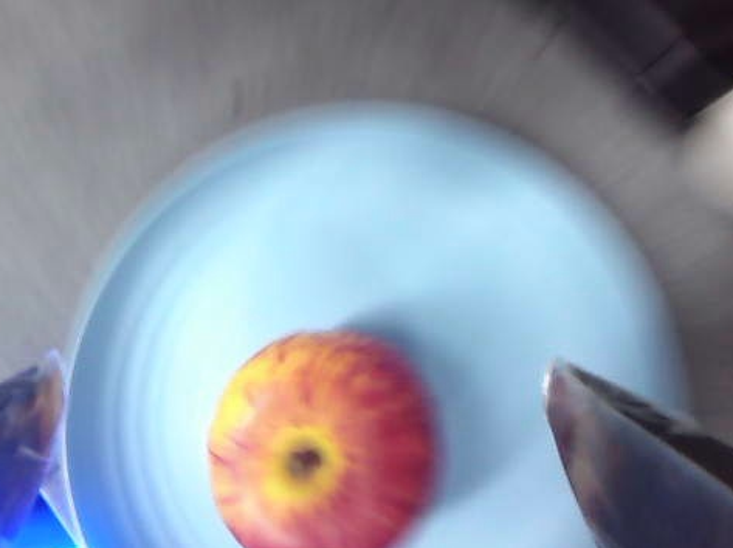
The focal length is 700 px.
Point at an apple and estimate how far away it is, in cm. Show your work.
Position in the image: (323, 446)
Edge pixels: (210, 453), (436, 444)
Size in the image = sqrt((436 - 210)^2 + (453 - 444)^2) = 226 px
Real size: about 6.1 cm
Depth = focal length * real size / size in the image = 700 * 6.1 / 226 = 18.9 cm
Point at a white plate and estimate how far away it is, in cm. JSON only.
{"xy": [399, 222], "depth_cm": 25.0}
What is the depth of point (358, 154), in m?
0.245
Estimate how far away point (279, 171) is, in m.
0.249
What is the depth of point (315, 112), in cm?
27.1
